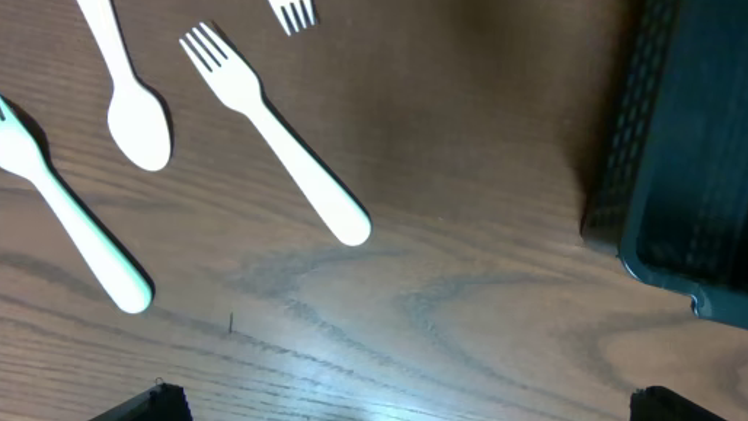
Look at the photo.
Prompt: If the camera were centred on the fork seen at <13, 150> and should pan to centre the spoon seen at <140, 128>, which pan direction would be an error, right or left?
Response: left

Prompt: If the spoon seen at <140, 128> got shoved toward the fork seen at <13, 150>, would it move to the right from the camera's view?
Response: no

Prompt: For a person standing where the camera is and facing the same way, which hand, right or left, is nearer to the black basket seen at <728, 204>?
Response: right

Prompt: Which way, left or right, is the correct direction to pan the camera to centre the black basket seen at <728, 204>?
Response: right

